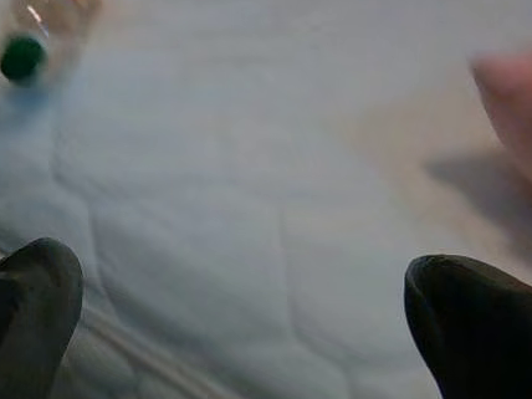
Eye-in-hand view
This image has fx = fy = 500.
Judging by the image, how wide do you think the green cap seen at <22, 55> is? ~2.8 centimeters
